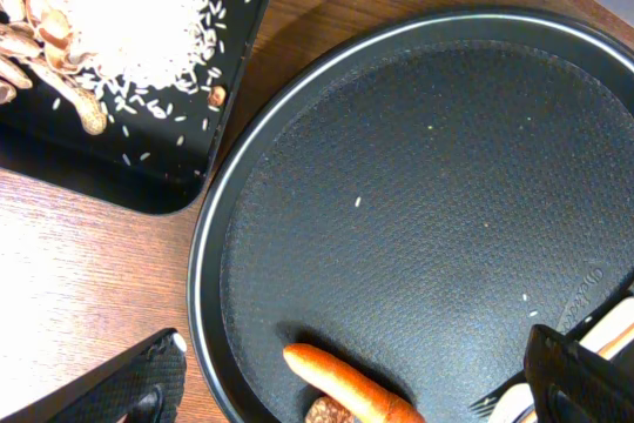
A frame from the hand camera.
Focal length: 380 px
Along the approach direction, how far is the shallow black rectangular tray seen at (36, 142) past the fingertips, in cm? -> ~12.9 cm
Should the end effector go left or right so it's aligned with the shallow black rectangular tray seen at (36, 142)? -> left
